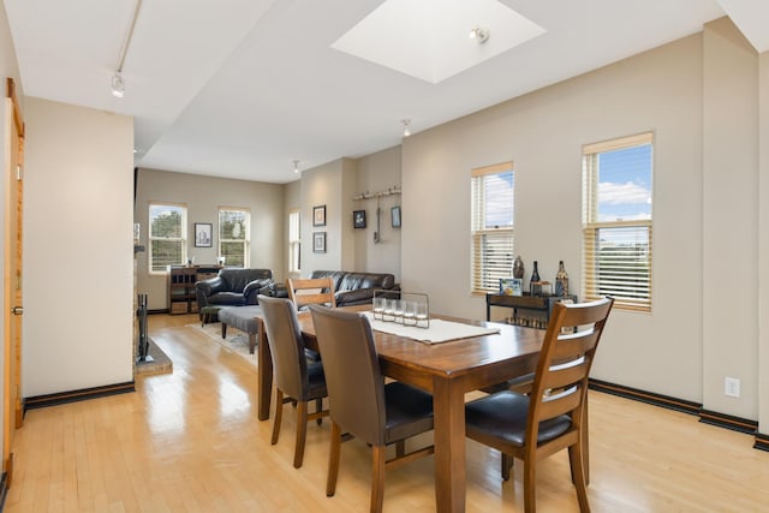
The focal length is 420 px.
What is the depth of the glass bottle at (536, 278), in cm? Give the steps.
Edges: (534, 260), (535, 295)
Physical span: about 32.7 cm
Apparent span = sqrt((535 - 534)^2 + (295 - 260)^2) = 35 px
Depth = focal length * physical span / apparent span = 420 * 32.7 / 35 = 392.4 cm
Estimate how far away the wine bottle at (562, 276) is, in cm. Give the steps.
Edges: (561, 260), (561, 296)
Physical span: about 32.5 cm
Apparent span = 296 - 260 = 36 px
Depth = focal length * physical span / apparent span = 420 * 32.5 / 36 = 379.2 cm
